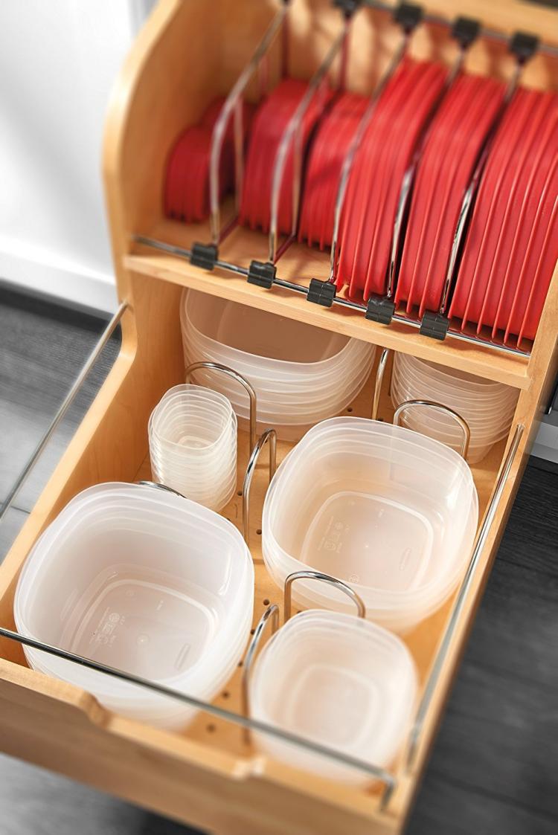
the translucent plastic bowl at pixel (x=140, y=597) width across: 0.187 m
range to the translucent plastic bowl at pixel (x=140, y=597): 1.206 m
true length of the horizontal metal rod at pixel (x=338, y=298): 0.316 m
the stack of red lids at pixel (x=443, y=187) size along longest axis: 0.182 m
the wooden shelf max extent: 0.319 m
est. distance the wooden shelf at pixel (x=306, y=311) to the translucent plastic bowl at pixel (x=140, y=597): 0.276 m
